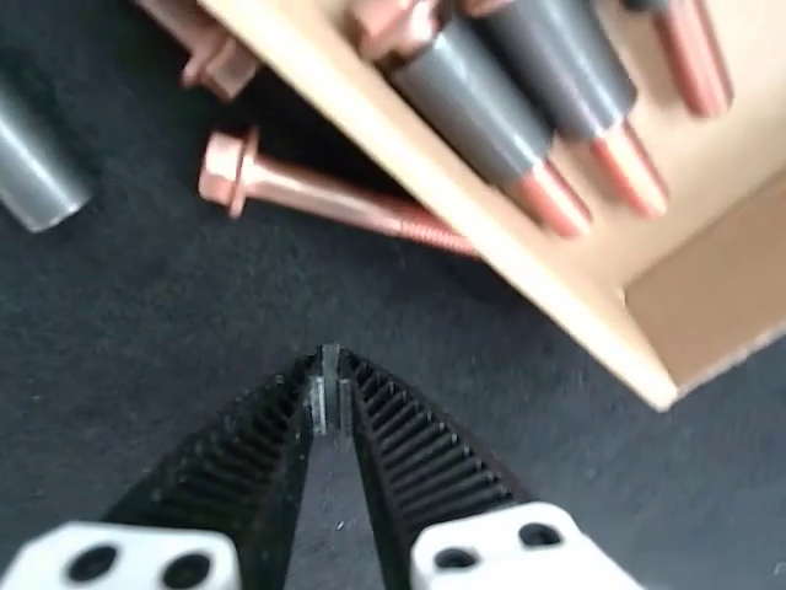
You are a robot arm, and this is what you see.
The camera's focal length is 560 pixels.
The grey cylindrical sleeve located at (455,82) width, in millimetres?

18 millimetres

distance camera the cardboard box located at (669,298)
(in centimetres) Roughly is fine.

15 centimetres

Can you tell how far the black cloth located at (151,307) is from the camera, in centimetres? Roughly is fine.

15 centimetres

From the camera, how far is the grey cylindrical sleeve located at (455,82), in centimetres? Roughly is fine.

12 centimetres

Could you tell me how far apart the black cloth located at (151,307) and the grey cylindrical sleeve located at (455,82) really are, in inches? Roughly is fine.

4 inches

